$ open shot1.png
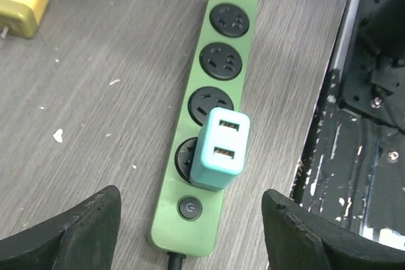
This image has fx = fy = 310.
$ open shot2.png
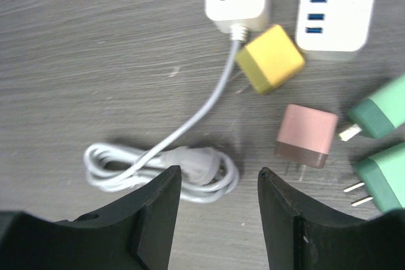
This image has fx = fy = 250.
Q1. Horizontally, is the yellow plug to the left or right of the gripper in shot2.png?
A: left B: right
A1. B: right

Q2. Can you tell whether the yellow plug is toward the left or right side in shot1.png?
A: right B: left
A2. B: left

